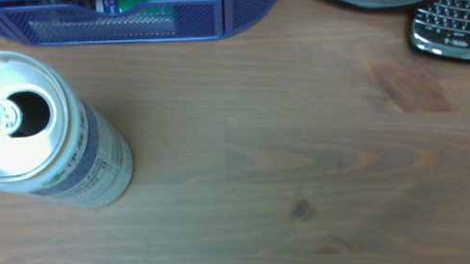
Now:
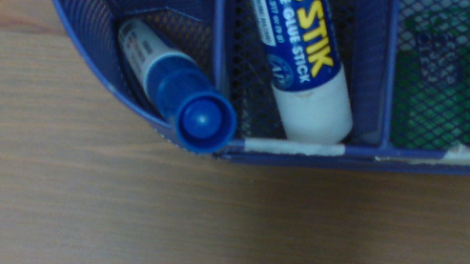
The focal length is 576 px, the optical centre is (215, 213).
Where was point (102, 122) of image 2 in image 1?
out of view
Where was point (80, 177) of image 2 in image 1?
out of view
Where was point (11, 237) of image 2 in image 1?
out of view
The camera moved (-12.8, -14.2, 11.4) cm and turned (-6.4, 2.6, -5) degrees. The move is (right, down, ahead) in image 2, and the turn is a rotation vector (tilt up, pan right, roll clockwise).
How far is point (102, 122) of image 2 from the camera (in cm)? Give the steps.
In image 1: out of view, so can't triangulate
Estimated depth ≈ 25.2 cm
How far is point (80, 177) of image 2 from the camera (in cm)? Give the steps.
In image 1: out of view, so can't triangulate
Estimated depth ≈ 25.4 cm
